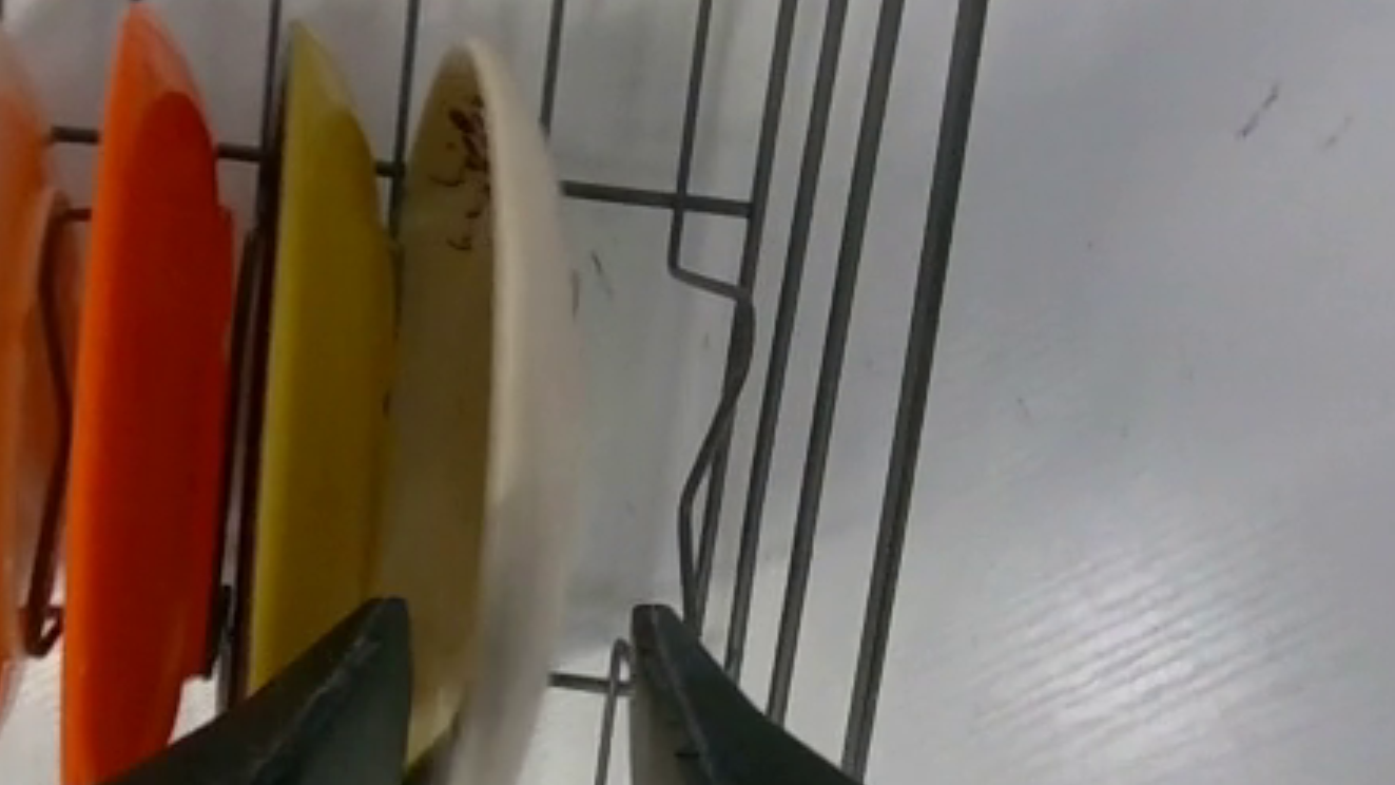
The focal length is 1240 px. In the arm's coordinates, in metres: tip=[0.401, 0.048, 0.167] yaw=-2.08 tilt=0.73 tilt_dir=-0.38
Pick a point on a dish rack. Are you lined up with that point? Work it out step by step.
Dish rack: at (798, 1)
Going straight down, the gripper lands at: (528, 610)
Error right in the image ~ 0.041 m
Error up in the image ~ 0.105 m
Image right, in the arm's axes = (cos(yaw), sin(yaw)) = (cos(-2.08), sin(-2.08)) = (-0.487, -0.873)
Image up, in the arm's axes = (-sin(yaw), cos(yaw)) = (0.873, -0.487)
Move = error right * image right + error up * image up = 0.041 * (-0.487, -0.873) + 0.105 * (0.873, -0.487) = (0.072, -0.087) m
Target = tip + move = (0.401, 0.048) + (0.072, -0.087) = (0.473, -0.039) m
Distance to move = sqrt(0.072**2 + (-0.087)**2) = 0.113 m
Lined up (within 0.02 m)? 0.113 >= 0.02, so no
